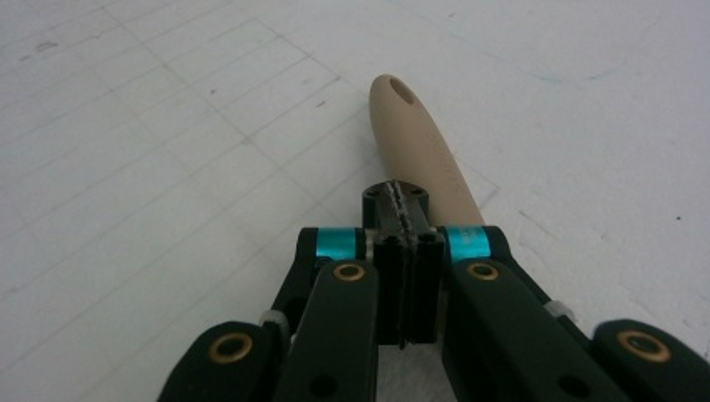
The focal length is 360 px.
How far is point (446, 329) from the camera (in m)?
0.07
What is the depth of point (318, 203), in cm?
12.0
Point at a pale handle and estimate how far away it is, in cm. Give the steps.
Position in the image: (417, 158)
Opposite edges: (387, 173), (445, 142)
Apparent size = √((445 − 387)² + (173 − 142)²) = 66 px
Physical size ≈ 1.9 cm
Depth = focal length × physical size ÷ apparent size = 360 × 1.9 ÷ 66 = 10.4 cm
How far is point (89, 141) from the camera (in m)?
0.13
